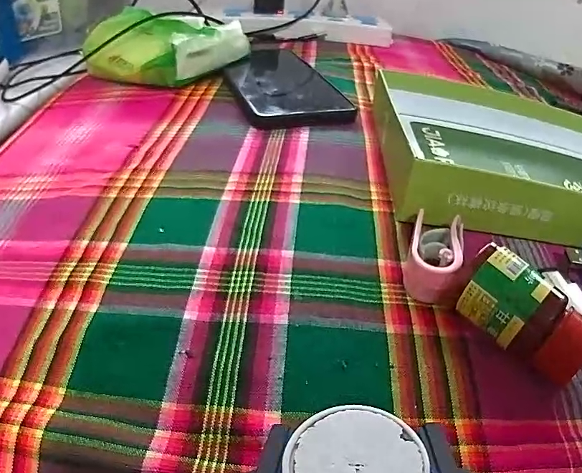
The plaid tablecloth @ (82,302) has a depth from the camera of 16.2 centimeters.
Point (565,77) has a depth from the camera of 50.0 centimeters.
Point (406,395) has a depth from the camera of 13.6 centimeters.
Point (41,188) has a depth from the camera of 22.7 centimeters.
Point (355,396) has a depth from the camera of 13.5 centimeters.
Point (540,178) has a depth from the camera of 26.6 centimeters.
In this image, the depth of point (37,102) is roughly 33.9 centimeters.
